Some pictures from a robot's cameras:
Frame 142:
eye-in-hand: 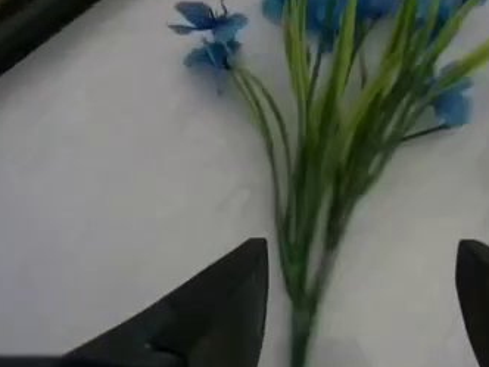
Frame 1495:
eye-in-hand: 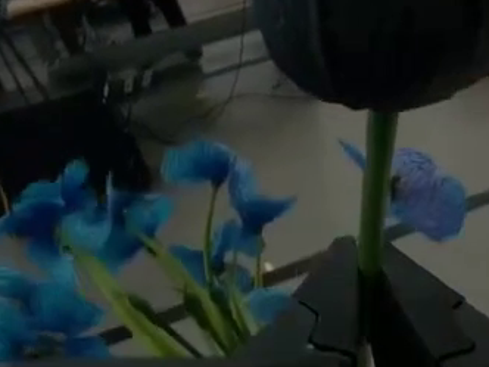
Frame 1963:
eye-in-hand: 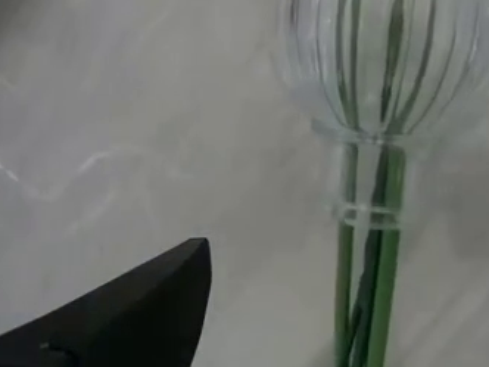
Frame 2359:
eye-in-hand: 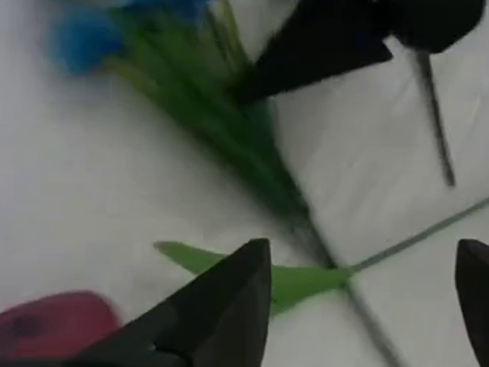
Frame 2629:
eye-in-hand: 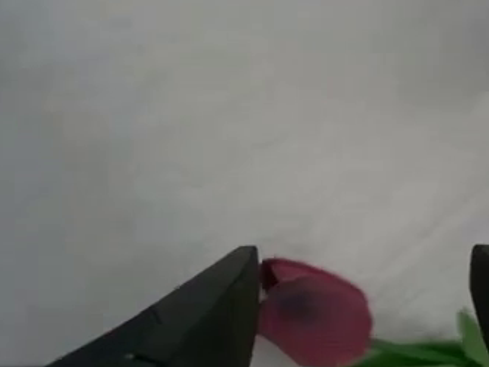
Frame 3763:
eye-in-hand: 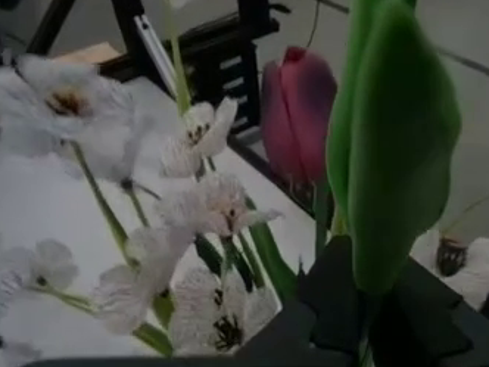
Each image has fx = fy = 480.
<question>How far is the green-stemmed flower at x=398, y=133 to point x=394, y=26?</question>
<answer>approx. 1.6 cm</answer>
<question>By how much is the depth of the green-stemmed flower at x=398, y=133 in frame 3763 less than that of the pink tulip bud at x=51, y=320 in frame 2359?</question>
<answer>12.6 cm</answer>
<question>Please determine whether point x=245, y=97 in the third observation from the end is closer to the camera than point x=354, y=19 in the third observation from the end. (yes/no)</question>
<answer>no</answer>
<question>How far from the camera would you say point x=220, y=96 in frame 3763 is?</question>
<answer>approx. 92.9 cm</answer>
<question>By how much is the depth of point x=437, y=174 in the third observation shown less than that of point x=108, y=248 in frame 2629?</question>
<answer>5.0 cm</answer>
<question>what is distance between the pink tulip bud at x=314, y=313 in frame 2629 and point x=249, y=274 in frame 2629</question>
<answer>approx. 8.0 cm</answer>
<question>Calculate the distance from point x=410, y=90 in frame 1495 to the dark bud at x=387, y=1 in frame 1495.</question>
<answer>approx. 1.4 cm</answer>
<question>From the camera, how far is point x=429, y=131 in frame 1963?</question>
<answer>approx. 13.5 cm</answer>
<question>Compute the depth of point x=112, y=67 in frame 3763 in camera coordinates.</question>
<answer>approx. 86.6 cm</answer>
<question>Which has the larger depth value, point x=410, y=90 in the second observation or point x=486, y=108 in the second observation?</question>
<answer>point x=486, y=108 in the second observation</answer>
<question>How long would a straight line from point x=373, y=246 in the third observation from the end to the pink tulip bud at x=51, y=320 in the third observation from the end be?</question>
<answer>approx. 16.4 cm</answer>
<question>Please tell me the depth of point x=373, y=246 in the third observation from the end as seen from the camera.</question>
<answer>approx. 26.8 cm</answer>
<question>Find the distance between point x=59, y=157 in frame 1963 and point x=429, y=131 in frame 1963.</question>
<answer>approx. 12.2 cm</answer>
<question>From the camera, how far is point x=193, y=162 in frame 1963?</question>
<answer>approx. 16.0 cm</answer>
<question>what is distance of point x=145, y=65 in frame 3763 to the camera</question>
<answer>approx. 83.2 cm</answer>
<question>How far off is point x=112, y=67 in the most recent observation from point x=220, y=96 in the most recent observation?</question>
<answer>approx. 19.3 cm</answer>
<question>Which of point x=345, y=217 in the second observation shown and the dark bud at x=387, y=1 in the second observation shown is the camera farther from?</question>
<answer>point x=345, y=217 in the second observation shown</answer>
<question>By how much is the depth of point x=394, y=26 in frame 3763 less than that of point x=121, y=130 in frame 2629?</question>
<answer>13.3 cm</answer>
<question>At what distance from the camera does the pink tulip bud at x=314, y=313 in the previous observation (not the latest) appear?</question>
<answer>approx. 16.2 cm</answer>
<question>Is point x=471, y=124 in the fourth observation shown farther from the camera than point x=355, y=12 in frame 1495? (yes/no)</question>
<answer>yes</answer>
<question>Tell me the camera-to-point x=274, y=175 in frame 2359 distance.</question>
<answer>approx. 25.4 cm</answer>
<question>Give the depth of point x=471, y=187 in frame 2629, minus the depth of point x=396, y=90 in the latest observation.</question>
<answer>15.6 cm</answer>
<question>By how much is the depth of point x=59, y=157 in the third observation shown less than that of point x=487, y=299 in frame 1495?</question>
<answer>119.4 cm</answer>
